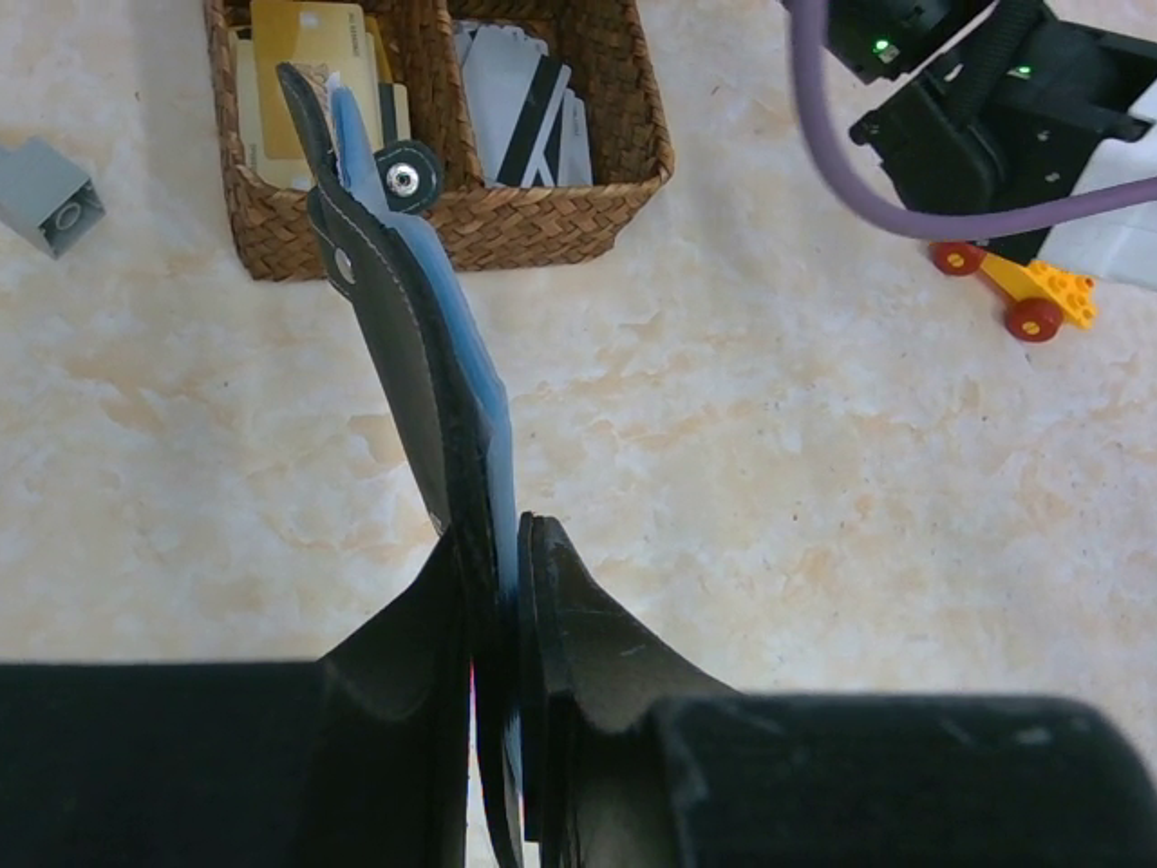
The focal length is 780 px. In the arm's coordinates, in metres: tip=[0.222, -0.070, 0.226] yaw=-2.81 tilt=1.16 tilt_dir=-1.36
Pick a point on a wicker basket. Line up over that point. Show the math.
Wicker basket: at (555, 225)
Where the gripper would land: (378, 602)
Gap right in the image ≈ 0.066 m
Gap up in the image ≈ 0.167 m
Image right, in the arm's axes = (cos(yaw), sin(yaw)) = (cos(-2.81), sin(-2.81)) = (-0.946, -0.326)
Image up, in the arm's axes = (-sin(yaw), cos(yaw)) = (0.326, -0.946)
Move = gap right × image right + gap up × image up = 0.066 × (-0.946, -0.326) + 0.167 × (0.326, -0.946) = (-0.008, -0.179) m
Goal = tip + move = (0.222, -0.070) + (-0.008, -0.179) = (0.214, -0.249) m
Length of the move = √((-0.008)² + (-0.179)²) = 0.179 m
Lined up to begin with (within 0.02 m)? 0.179 ≥ 0.02, so no
